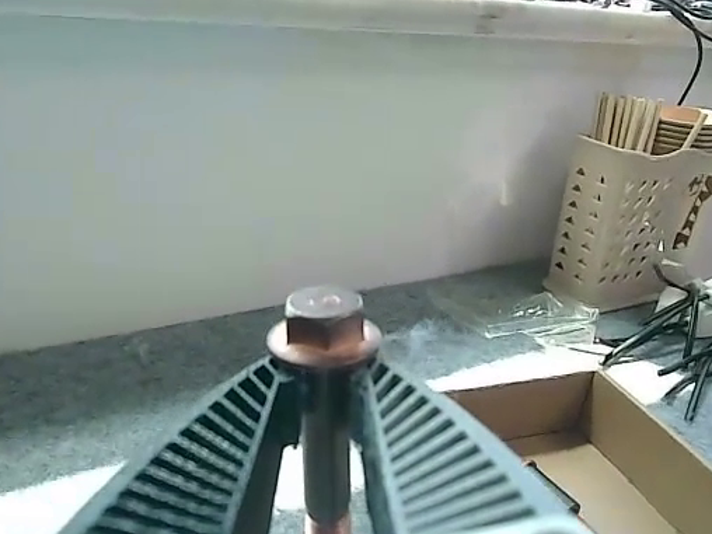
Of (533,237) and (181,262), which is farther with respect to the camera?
(533,237)

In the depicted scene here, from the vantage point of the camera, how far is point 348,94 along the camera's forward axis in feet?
1.679

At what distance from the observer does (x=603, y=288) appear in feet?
1.976

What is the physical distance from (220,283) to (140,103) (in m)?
0.161

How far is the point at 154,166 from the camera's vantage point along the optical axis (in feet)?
1.506

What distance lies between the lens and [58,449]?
0.380 m

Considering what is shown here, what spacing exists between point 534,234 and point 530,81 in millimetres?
171

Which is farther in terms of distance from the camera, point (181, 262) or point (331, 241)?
point (331, 241)

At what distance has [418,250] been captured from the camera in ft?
2.039

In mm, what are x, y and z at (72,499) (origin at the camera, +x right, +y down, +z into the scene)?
(-157, 128, 348)

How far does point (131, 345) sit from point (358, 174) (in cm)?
23.4

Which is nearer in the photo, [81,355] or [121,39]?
[121,39]

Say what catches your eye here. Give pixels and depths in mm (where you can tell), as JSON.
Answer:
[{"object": "clear plastic bag", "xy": [512, 314]}, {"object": "perforated basket", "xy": [632, 224], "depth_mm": 582}]

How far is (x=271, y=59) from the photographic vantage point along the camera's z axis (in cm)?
46.8

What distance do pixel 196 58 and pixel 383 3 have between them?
0.465 ft

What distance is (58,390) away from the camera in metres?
0.430

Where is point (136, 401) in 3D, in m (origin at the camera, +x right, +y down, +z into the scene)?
(-0.149, 0.091, 0.427)

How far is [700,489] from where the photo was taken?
0.356 metres
